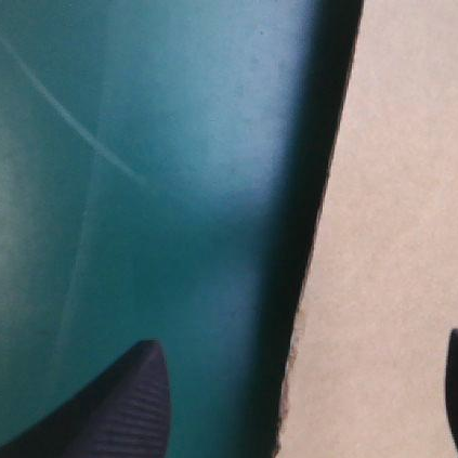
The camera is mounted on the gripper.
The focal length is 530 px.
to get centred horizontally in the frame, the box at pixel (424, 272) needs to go left.
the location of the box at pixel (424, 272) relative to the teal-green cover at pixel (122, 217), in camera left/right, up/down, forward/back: 10.9 cm to the right, 2.1 cm down and 2.5 cm forward
